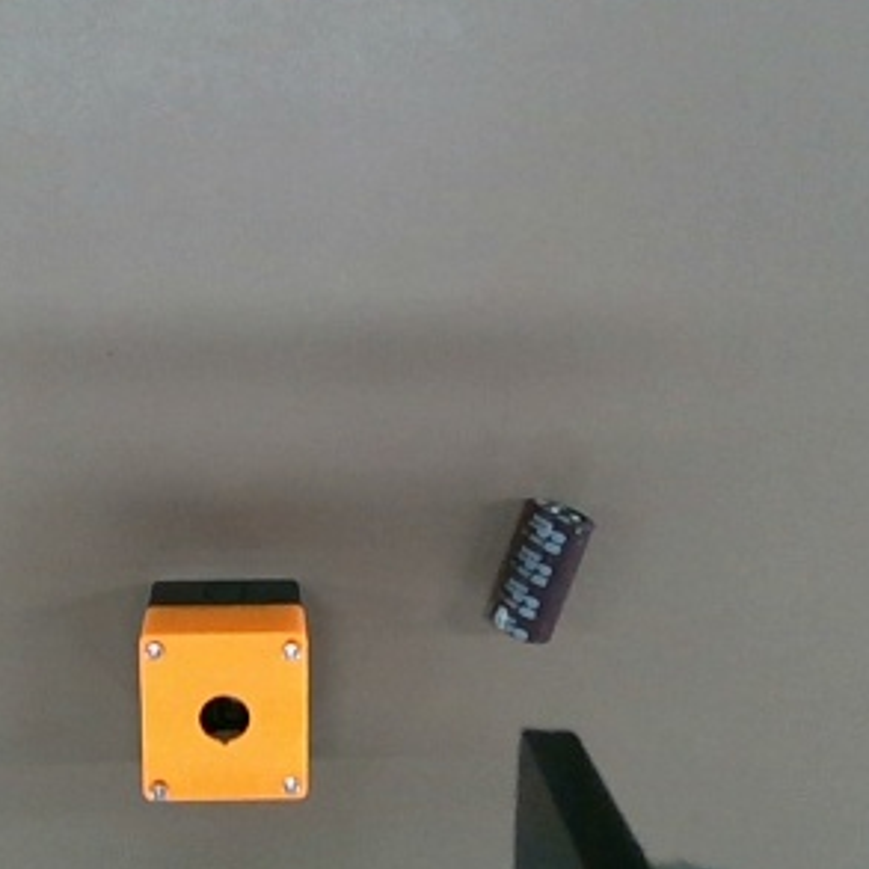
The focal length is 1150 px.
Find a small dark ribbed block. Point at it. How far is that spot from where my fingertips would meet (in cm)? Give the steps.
Where the fingertips would meet: pixel (192, 757), depth: about 16.4 cm
Small dark ribbed block: pixel (544, 567), depth: about 51.9 cm
Ahead = object depth - fingertip depth = 51.9 - 16.4 = 35.5 cm
Right of the fingertips: about 13.6 cm
Down from the fingertips: about 4.4 cm
Distance = sqrt(ahead^2 + right^2 + down^2) = sqrt(35.5^2 + 13.6^2 + 4.4^2) = 38.3 cm
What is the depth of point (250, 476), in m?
0.536
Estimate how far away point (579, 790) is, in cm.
12.8
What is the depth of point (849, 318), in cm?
52.9
